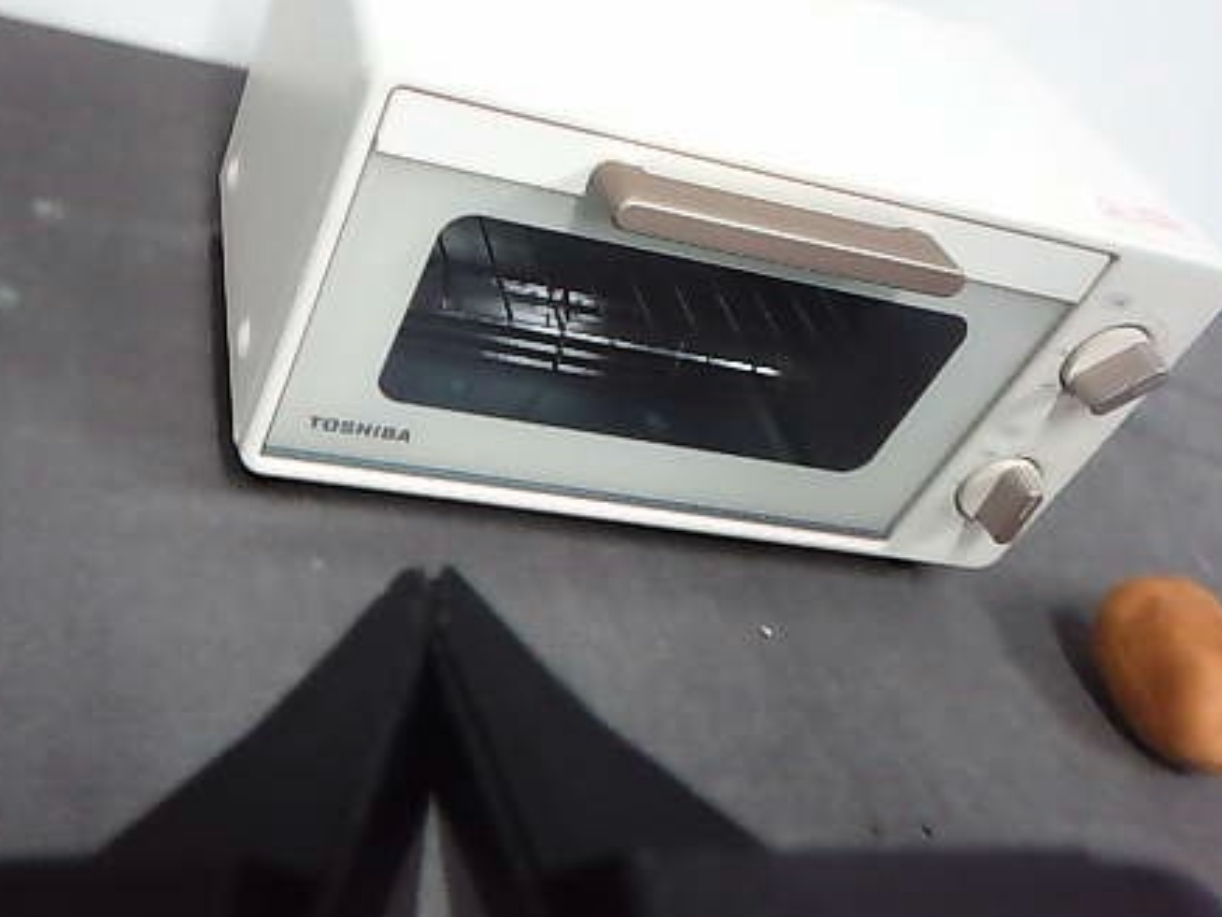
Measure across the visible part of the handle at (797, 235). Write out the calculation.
Actual size ≈ 13.2 cm
Edges: (592, 190), (961, 272)
Apparent size = √((961 - 592)² + (272 - 190)²) = 378 px
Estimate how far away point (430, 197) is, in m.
0.413
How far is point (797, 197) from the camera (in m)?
0.431
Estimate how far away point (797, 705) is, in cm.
52.6
